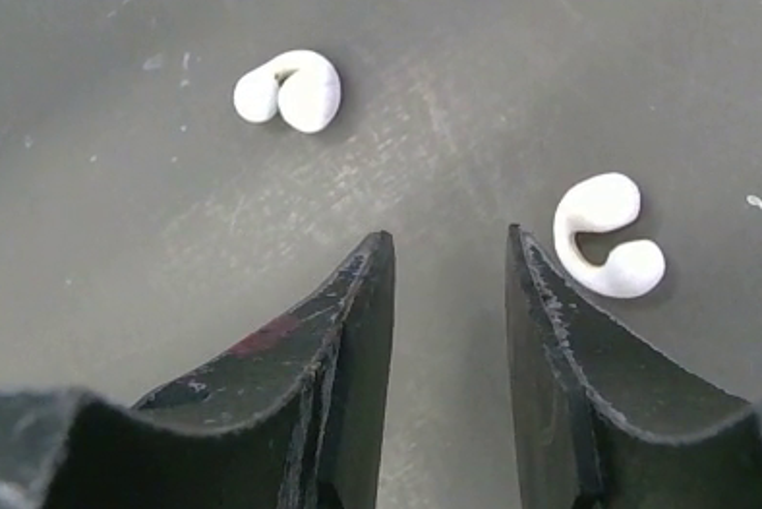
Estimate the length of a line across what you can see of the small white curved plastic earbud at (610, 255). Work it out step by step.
Real size ≈ 2.7 cm
Opposite edges: (583, 182), (625, 296)
Size in the image = √((625 − 583)² + (296 − 182)²) = 121 px
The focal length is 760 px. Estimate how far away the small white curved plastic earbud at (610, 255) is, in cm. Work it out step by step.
Distance from the camera = focal length × real size / size in the image = 760 × 2.7 / 121 = 17.0 cm
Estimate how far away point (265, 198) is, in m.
0.199
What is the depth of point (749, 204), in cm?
17.2
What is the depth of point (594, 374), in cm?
8.2
